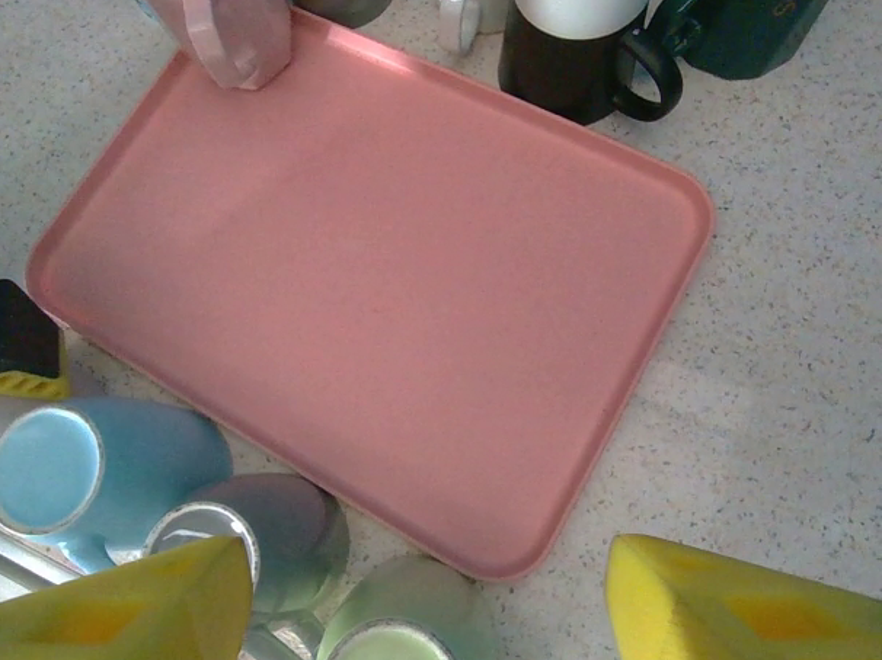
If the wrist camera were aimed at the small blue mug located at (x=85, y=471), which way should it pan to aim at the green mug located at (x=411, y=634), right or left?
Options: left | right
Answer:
right
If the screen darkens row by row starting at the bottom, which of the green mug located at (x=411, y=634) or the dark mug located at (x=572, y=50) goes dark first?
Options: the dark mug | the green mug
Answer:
the green mug
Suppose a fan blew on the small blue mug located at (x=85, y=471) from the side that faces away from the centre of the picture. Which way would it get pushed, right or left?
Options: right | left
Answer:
right
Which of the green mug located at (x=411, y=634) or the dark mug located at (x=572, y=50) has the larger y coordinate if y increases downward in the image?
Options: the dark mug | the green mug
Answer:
the green mug
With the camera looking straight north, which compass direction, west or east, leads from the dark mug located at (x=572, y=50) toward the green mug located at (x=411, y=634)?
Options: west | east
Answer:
west
